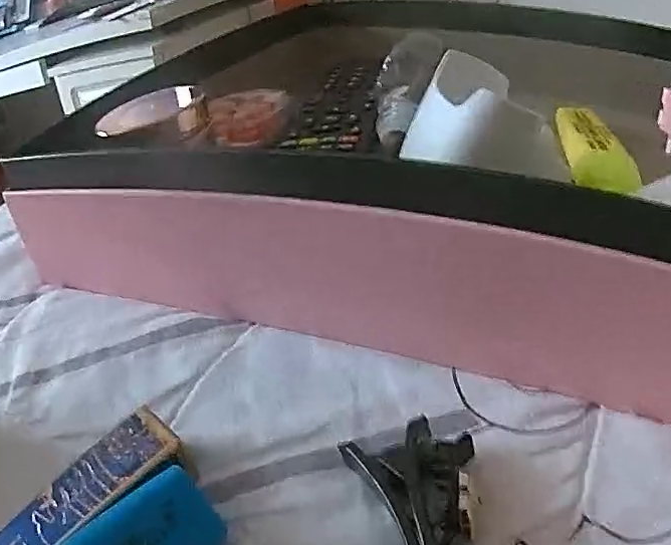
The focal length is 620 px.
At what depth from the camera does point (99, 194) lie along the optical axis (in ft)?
0.647

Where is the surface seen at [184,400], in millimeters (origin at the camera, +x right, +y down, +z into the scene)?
(-44, 34, 171)

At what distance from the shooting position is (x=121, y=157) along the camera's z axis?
18.8 cm

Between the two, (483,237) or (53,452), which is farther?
(53,452)

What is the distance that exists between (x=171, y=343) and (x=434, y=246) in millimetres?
92

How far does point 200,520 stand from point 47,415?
0.258 feet

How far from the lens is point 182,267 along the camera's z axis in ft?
0.646

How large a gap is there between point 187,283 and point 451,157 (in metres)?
0.092

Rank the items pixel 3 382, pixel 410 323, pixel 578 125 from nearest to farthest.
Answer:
pixel 410 323 → pixel 3 382 → pixel 578 125

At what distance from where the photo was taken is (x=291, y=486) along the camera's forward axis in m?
0.140

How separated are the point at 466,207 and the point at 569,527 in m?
0.075

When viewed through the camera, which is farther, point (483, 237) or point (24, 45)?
point (24, 45)

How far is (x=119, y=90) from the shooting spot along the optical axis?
270 mm

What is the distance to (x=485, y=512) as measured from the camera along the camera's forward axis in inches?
4.88

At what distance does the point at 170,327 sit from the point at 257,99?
150 millimetres

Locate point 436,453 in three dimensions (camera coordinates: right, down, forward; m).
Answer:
(0.022, 0.040, 0.132)

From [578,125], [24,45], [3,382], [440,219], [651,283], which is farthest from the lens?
[24,45]

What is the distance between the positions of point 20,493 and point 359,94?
24.1cm

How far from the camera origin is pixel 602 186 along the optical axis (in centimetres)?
21.5

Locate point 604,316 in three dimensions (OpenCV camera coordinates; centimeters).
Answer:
(6.1, 0.8, 13.3)

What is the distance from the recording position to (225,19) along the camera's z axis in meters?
1.095

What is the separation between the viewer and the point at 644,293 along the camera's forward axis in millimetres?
125

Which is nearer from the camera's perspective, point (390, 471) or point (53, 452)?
point (390, 471)
